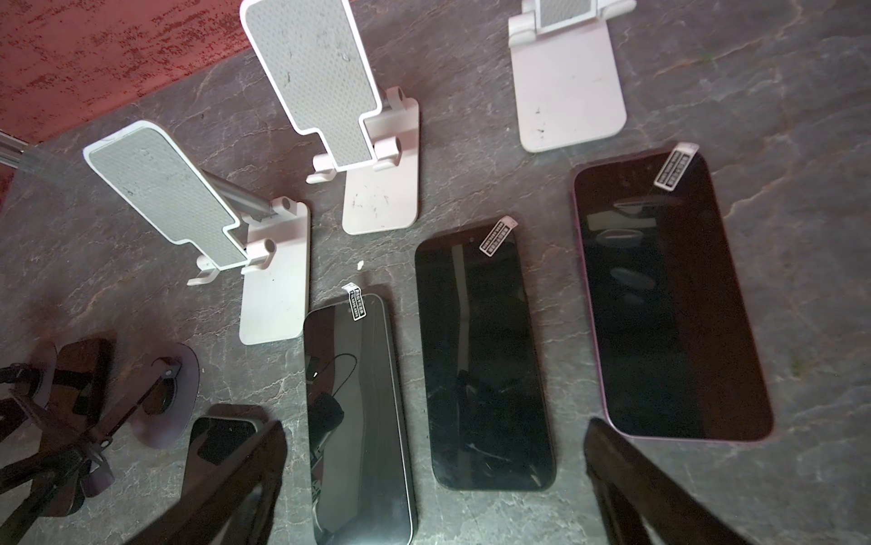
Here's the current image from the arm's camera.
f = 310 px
sensor-to-black phone seen at (491, 449) distance - 17.7 centimeters
the pale stand seen at (567, 82) z distance from camera - 21.6 centimeters
width across the black phone seen at (491, 449) - 7.1 centimeters
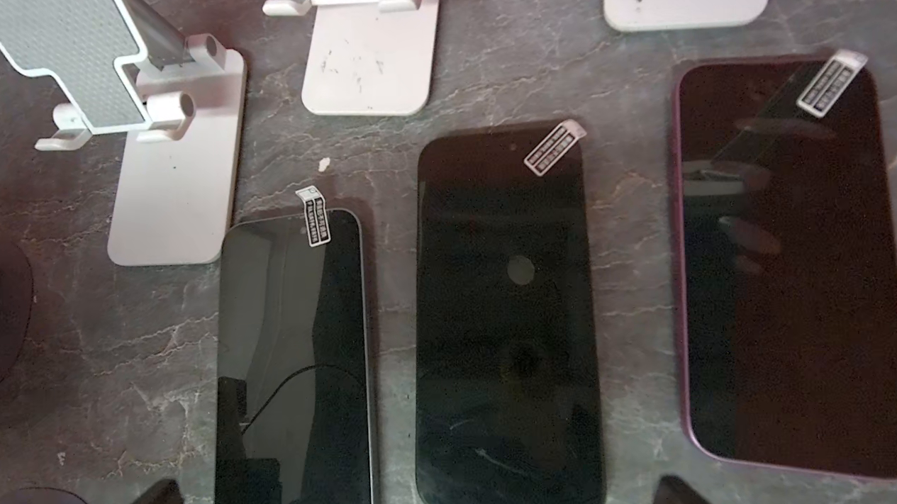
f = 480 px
sensor-to-purple phone distance - 17.1 centimeters
